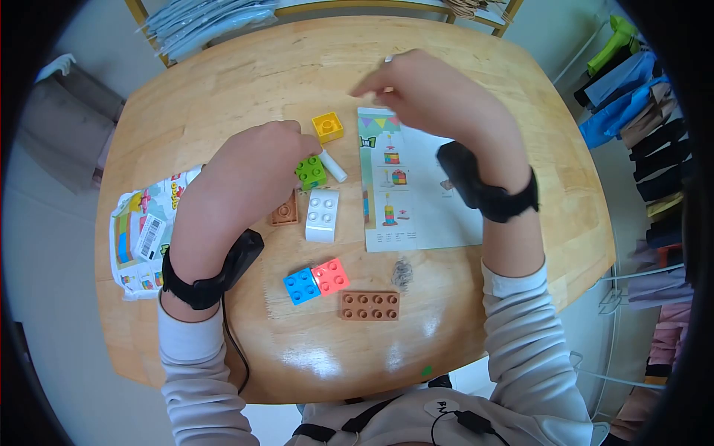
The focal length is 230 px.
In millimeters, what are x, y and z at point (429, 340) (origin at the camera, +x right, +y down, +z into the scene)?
(92, 131, 240)

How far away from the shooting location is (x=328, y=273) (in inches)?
9.16

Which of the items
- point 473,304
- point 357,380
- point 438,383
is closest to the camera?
point 357,380

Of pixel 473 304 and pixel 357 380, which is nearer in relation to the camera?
pixel 357 380

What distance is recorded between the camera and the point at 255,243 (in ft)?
0.62

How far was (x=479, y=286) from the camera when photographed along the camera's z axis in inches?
10.09

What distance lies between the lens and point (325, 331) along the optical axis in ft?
0.79

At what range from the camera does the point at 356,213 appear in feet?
0.88

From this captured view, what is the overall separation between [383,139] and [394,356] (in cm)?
27.3

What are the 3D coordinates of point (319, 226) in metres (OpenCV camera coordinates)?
(-0.036, -0.005, 0.244)

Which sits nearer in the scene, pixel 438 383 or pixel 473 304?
pixel 473 304

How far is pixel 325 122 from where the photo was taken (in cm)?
26.6

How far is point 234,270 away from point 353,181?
17.1cm

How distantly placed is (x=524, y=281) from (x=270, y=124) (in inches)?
10.59

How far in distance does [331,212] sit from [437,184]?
14.0cm

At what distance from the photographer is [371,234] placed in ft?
0.86

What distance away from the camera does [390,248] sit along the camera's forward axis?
10.25 inches

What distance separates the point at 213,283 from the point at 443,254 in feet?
0.81

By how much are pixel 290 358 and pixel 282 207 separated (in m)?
0.18

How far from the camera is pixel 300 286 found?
22.9 cm

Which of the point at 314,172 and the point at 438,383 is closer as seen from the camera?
the point at 314,172

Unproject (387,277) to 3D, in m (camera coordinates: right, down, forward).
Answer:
(0.041, 0.053, 0.255)

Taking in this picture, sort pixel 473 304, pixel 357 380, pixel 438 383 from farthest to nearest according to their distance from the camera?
1. pixel 438 383
2. pixel 473 304
3. pixel 357 380
